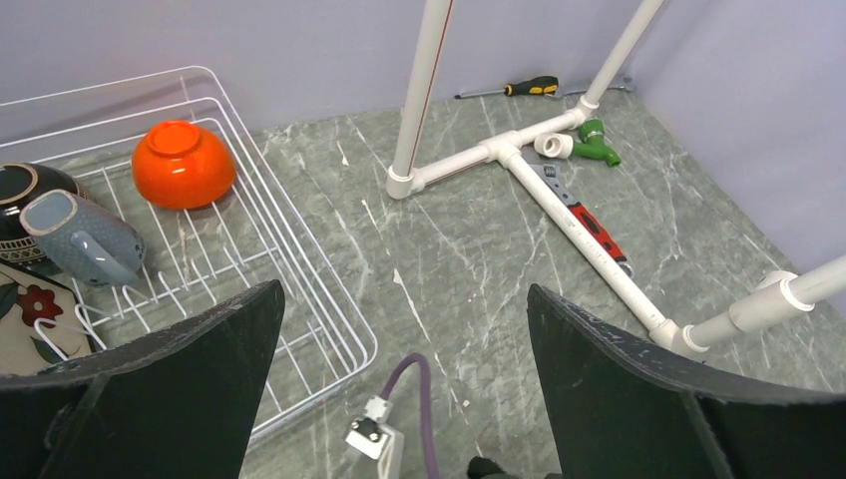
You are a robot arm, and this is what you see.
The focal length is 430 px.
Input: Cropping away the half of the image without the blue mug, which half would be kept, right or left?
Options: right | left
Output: left
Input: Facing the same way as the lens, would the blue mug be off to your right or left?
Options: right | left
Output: left
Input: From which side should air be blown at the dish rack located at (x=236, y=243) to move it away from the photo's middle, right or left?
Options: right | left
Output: right
